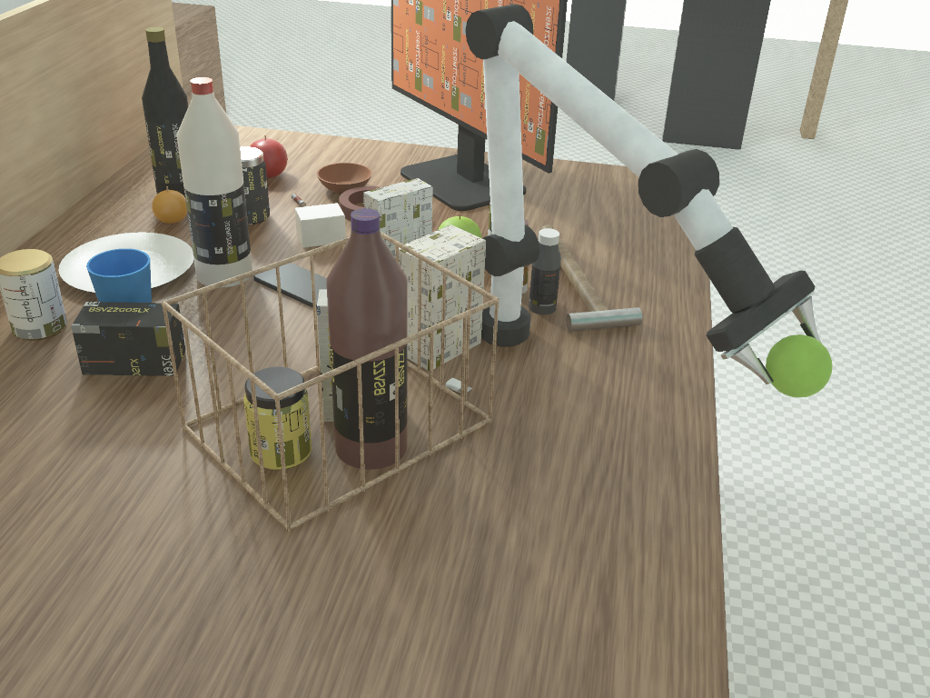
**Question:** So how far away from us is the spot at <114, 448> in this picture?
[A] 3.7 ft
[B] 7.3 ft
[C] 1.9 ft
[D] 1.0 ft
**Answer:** A

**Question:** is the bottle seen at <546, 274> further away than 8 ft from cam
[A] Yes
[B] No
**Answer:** B

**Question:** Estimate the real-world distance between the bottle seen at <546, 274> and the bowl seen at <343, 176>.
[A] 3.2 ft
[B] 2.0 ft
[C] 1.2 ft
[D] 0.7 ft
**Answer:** B

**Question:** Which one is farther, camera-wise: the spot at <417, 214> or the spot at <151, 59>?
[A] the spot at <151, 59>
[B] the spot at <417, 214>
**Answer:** A

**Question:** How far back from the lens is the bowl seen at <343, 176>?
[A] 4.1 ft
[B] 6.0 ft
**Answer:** B

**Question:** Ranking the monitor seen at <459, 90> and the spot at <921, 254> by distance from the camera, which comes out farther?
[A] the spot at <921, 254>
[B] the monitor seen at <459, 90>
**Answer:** A

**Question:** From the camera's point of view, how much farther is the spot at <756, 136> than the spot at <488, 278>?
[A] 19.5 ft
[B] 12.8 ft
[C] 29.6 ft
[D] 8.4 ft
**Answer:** D

